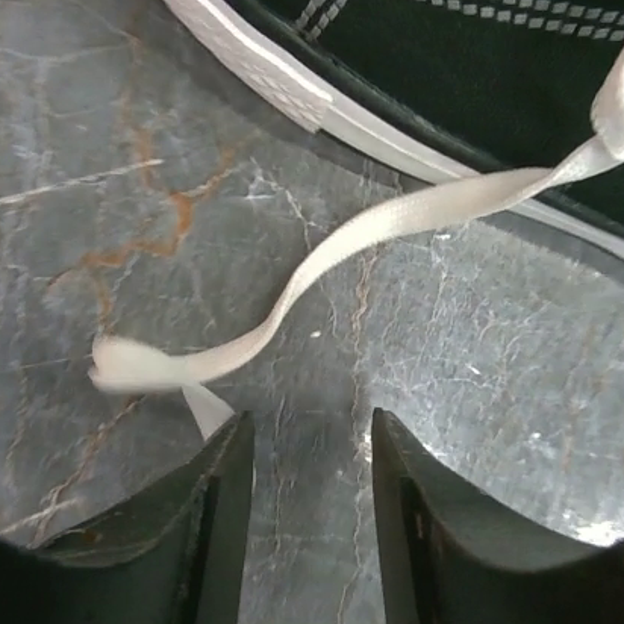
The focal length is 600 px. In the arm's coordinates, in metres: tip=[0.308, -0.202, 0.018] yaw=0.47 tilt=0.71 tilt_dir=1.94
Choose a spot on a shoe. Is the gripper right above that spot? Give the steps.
Shoe: pixel (459, 85)
Going straight down, the gripper lands at: (310, 414)
Gap right in the picture ≈ 0.030 m
Gap up in the picture ≈ 0.076 m
Picture right, in the arm's axes = (cos(yaw), sin(yaw)) = (cos(0.47), sin(0.47)) = (0.892, 0.453)
Picture up, in the arm's axes = (-sin(yaw), cos(yaw)) = (-0.453, 0.892)
Move = gap right × picture right + gap up × picture up = 0.030 × (0.892, 0.453) + 0.076 × (-0.453, 0.892) = (-0.008, 0.081) m
Goal = tip + move = (0.308, -0.202) + (-0.008, 0.081) = (0.300, -0.121) m
Distance to move = √((-0.008)² + 0.081²) = 0.081 m
Lined up (within 0.02 m)? 0.081 ≥ 0.02, so no
